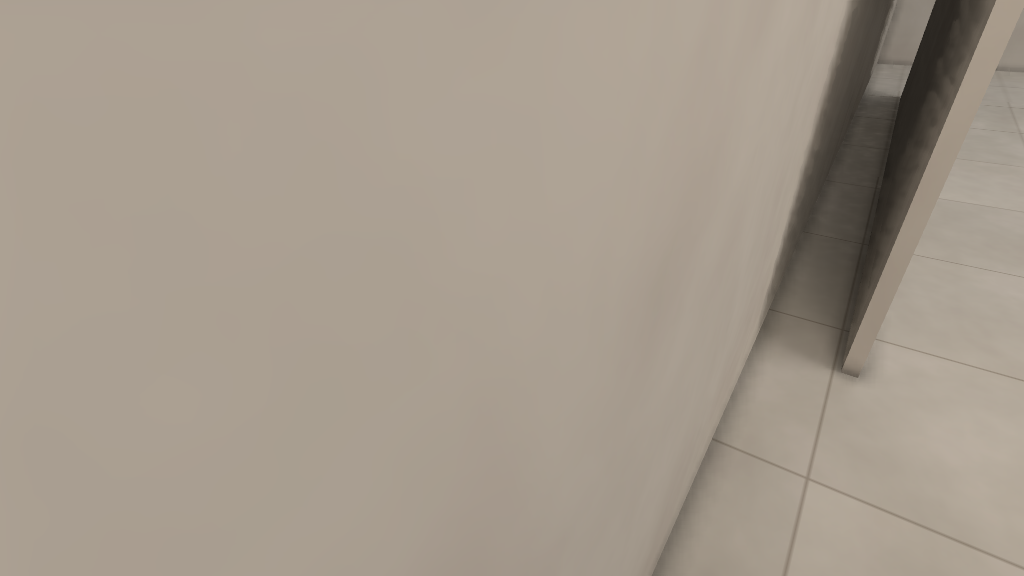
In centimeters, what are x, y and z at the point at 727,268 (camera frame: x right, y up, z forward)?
(20.8, 1.9, 49.8)

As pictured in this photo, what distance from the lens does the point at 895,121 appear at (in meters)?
2.314

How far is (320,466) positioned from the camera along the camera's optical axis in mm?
108

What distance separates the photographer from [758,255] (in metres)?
0.696

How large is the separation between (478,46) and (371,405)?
82 millimetres

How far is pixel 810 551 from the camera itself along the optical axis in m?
0.735

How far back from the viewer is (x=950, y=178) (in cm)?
178.9

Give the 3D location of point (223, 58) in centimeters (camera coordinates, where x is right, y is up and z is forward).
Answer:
(-3.9, 3.1, 7.0)

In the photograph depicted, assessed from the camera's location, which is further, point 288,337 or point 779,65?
point 779,65

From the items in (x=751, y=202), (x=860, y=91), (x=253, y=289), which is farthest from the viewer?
(x=860, y=91)

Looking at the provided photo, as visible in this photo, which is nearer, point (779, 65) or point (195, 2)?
point (195, 2)

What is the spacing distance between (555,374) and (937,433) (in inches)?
40.27

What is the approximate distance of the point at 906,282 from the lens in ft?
4.194

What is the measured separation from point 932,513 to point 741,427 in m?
0.280

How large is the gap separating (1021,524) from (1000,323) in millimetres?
568

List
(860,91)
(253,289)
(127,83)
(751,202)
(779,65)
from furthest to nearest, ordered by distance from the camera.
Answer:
(860,91)
(751,202)
(779,65)
(253,289)
(127,83)

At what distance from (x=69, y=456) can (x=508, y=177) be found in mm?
103

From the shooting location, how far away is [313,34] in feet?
0.261

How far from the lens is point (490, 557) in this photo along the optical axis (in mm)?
201

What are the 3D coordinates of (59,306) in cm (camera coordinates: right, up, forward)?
(-5.5, -0.2, 6.2)

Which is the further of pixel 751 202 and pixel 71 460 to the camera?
pixel 751 202

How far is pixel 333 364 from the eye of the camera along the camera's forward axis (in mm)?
103

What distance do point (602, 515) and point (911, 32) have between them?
4095 mm
